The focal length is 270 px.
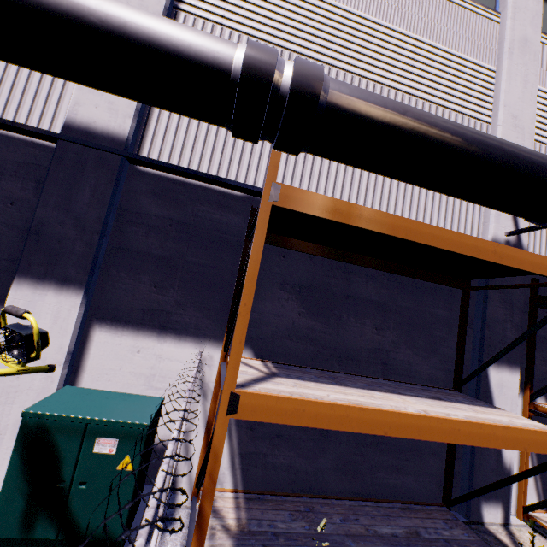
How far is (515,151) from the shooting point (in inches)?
165

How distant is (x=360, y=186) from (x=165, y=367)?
15.7 feet

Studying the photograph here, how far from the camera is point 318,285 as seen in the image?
5.00 metres

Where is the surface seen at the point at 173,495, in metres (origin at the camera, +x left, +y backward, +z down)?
(1.53, -4.19, 3.40)

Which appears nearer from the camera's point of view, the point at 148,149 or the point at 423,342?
the point at 148,149

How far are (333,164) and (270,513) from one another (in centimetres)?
588

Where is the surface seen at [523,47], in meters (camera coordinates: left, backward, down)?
(-5.79, -6.33, -5.23)

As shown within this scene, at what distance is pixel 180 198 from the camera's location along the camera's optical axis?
15.3 feet

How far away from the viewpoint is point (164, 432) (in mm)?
4262

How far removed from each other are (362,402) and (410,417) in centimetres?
51

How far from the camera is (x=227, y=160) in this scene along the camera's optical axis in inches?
192

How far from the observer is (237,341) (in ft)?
8.97

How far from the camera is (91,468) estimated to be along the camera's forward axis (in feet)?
9.82

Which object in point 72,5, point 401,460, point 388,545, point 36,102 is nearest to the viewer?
point 72,5

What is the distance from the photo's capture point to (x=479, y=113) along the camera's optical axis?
615cm

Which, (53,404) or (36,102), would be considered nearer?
(53,404)

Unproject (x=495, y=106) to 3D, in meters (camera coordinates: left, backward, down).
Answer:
(-5.01, -6.18, -3.77)

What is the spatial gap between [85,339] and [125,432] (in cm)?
178

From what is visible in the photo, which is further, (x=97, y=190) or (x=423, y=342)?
(x=423, y=342)

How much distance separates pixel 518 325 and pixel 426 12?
7.09 metres

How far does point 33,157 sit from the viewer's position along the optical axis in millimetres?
4266

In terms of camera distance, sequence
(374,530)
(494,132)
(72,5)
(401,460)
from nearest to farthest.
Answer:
(72,5)
(374,530)
(401,460)
(494,132)

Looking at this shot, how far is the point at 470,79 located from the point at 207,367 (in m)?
8.30
